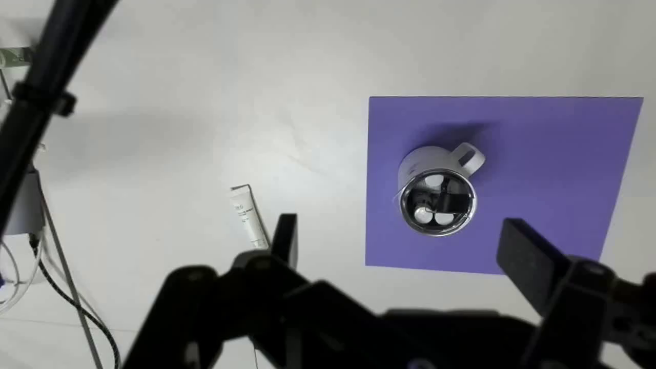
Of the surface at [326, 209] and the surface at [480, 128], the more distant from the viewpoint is the surface at [326, 209].
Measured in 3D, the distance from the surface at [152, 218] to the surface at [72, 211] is 14.5 cm.
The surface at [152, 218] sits 61.0 cm from the camera.
